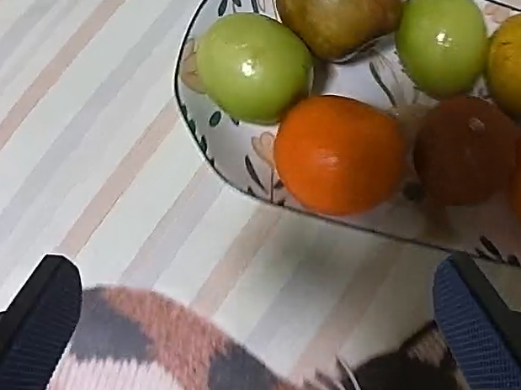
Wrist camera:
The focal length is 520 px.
- Which horizontal direction in the frame leads the plate at pixel (239, 151) to the fruit at pixel (337, 148)? Format: JSON
- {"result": "right"}
- Is the width of the fruit at pixel (337, 148) greater than 12 cm? Format: JSON
- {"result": false}
